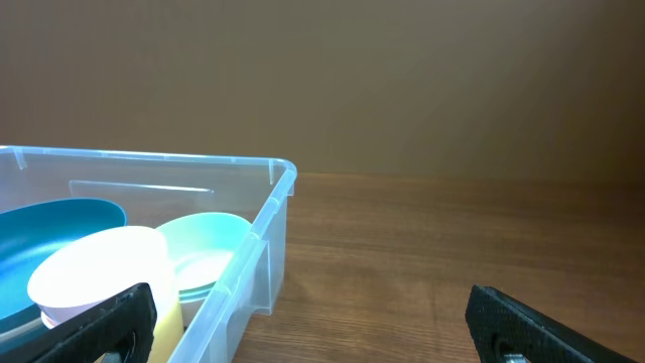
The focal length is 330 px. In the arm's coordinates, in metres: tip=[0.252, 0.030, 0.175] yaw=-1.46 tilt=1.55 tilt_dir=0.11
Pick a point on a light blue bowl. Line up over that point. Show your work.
Light blue bowl: at (41, 226)
Going straight down, the gripper lands: below the image
Offset right in the image ≈ -0.325 m
Offset up in the image ≈ 0.242 m
Image right, in the arm's axes = (cos(yaw), sin(yaw)) = (cos(-1.46), sin(-1.46)) = (0.111, -0.994)
Image up, in the arm's axes = (-sin(yaw), cos(yaw)) = (0.994, 0.111)
Move = offset right * image right + offset up * image up = -0.325 * (0.111, -0.994) + 0.242 * (0.994, 0.111) = (0.204, 0.350) m
Goal = tip + move = (0.252, 0.030) + (0.204, 0.350) = (0.456, 0.380) m
Length of the move = sqrt(0.204^2 + 0.350^2) = 0.405 m
Already lined up (within 0.02 m)? 0.405 >= 0.02, so no
